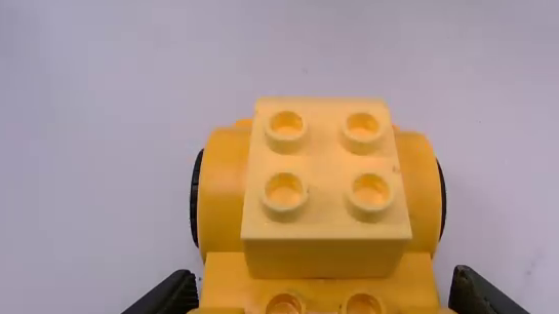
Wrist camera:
Which direction, right or left, would you tug the wheels located at (194,203) to get it nearer the middle of the image?
A) right B) left
A
A vertical line starts at the photo's centre and slides sideways. To reach a side edge without ever crossing the wheels located at (194,203), which way should it slide, right or left?
A) right B) left
A
